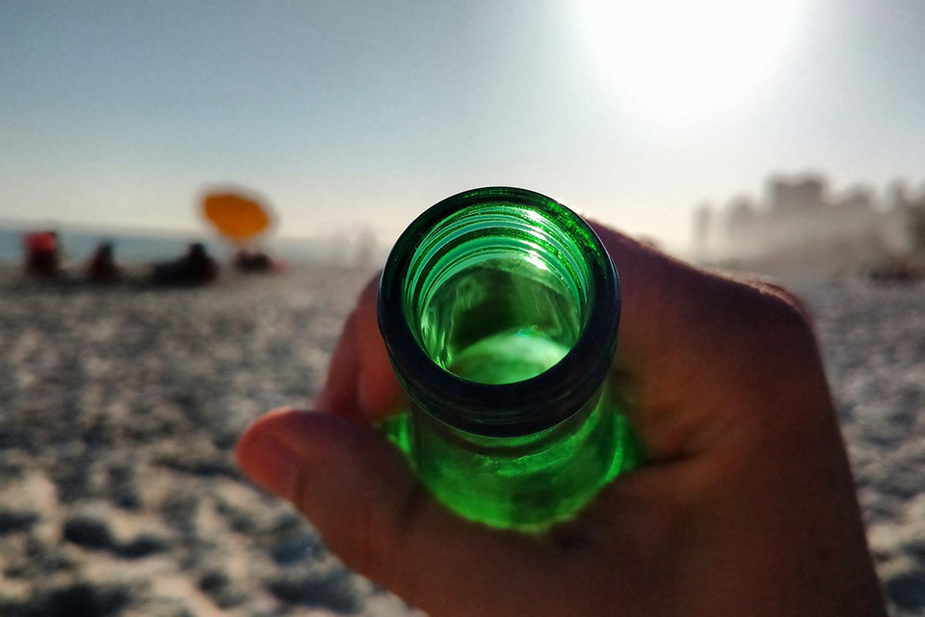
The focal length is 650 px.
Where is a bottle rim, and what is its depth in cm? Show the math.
Position in the image: (510, 396)
Edge pixels: (379, 296), (608, 369)
Size in pixels = √((608 − 379)² + (369 − 296)²) = 240 px
Actual size ≈ 2.6 cm
Depth = focal length × actual size ÷ size in pixels = 650 × 2.6 ÷ 240 = 7.0 cm
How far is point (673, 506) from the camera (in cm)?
9.6
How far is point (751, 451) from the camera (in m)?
0.096
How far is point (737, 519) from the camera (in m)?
0.093
